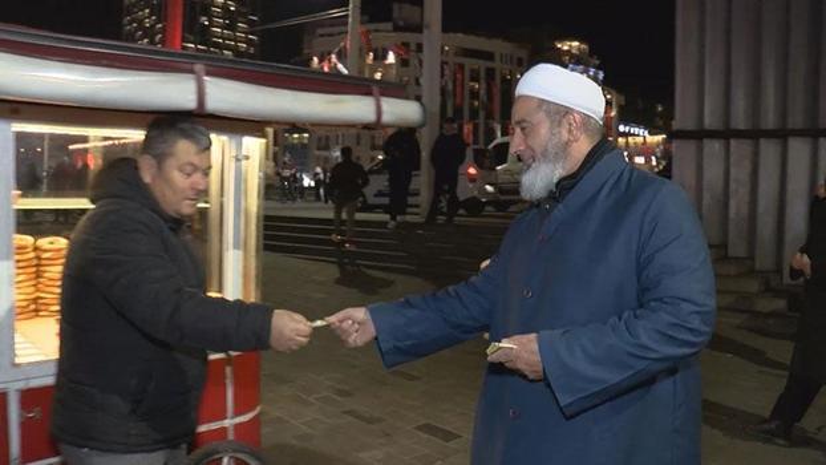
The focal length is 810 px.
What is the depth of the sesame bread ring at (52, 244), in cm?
381.6
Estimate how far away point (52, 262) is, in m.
3.808
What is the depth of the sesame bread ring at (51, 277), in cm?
385.4
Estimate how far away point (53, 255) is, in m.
3.791
